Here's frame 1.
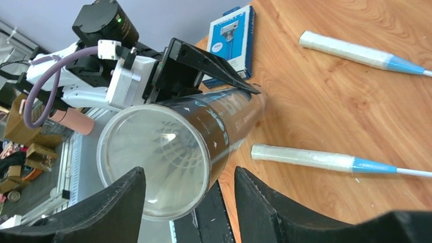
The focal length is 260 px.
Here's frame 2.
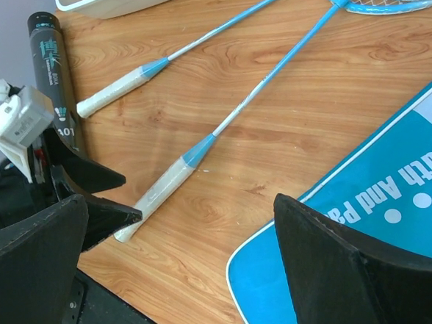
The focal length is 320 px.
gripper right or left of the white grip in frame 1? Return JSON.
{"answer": "left"}
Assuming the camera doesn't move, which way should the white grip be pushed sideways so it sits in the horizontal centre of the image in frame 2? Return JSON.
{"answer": "right"}
